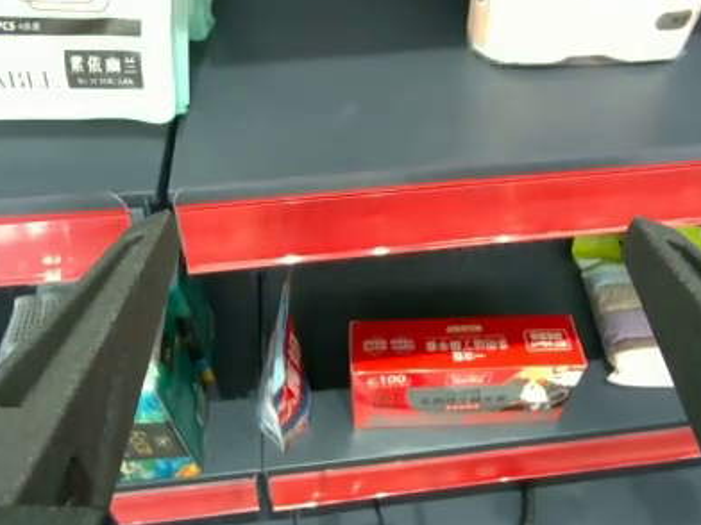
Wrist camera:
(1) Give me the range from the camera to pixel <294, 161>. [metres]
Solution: ~0.34 metres
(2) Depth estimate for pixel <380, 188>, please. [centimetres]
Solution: ~33 centimetres
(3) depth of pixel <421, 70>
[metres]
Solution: ~0.41 metres
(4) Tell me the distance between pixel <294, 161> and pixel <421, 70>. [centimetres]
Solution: ~13 centimetres
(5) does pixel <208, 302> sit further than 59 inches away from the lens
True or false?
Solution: false
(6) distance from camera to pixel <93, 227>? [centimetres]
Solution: ~32 centimetres
